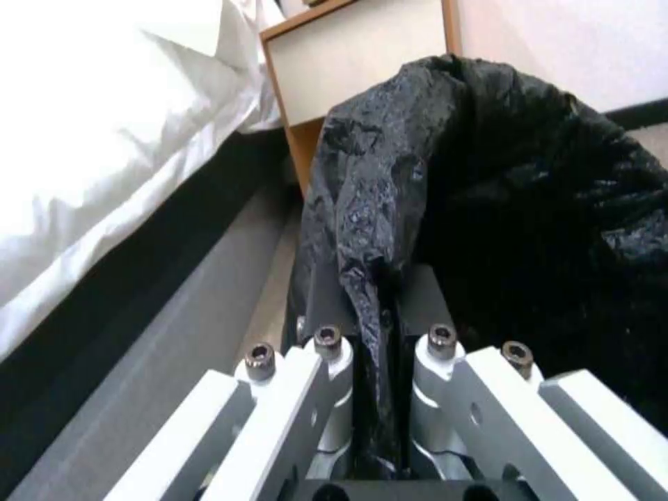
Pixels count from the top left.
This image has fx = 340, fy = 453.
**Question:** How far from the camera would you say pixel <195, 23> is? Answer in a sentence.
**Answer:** The camera sees pixel <195, 23> at a depth of 0.50 meters.

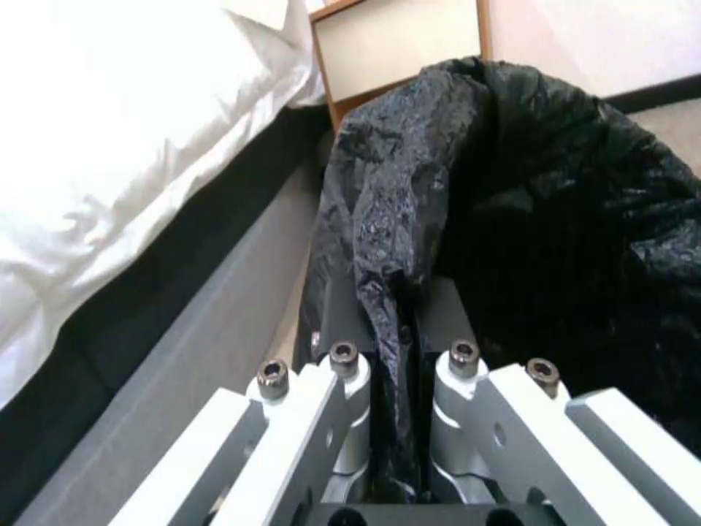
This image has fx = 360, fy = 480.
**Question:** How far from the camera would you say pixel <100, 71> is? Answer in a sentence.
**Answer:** The camera sees pixel <100, 71> at a depth of 0.44 meters.

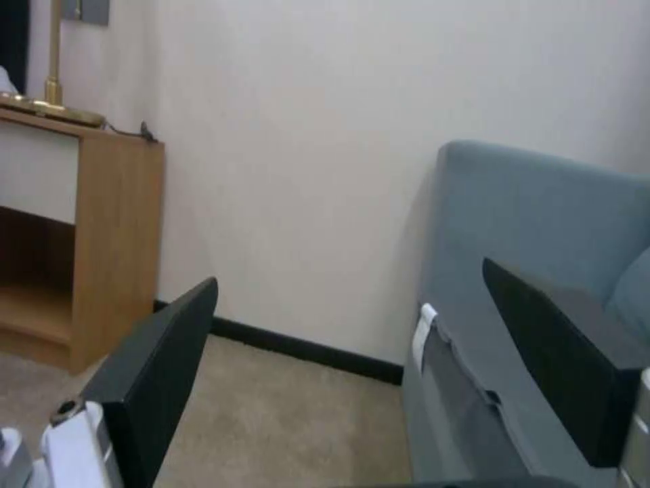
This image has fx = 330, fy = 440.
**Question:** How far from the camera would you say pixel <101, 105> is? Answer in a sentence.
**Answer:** The camera sees pixel <101, 105> at a depth of 1.04 meters.

